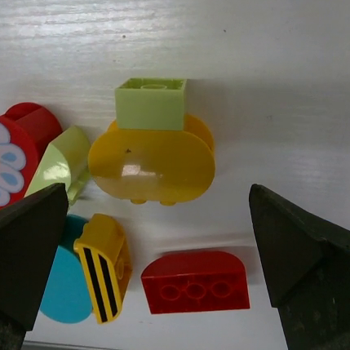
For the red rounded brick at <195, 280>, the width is 1.5 inches.
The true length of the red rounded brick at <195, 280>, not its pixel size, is 2.5 inches.
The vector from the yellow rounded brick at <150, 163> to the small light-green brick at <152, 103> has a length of 1.2 inches.
